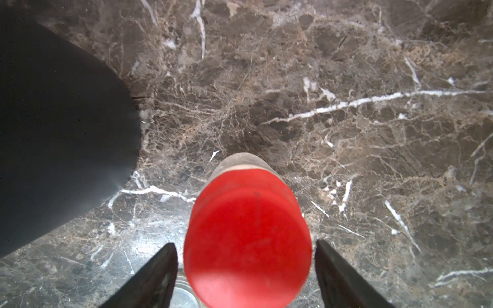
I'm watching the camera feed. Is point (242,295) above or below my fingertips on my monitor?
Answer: Below.
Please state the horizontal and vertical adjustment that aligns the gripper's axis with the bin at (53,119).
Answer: Left by 0.12 m and up by 0.06 m.
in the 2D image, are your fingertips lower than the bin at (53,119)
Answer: Yes.
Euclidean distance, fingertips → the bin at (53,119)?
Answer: About 0.14 m.
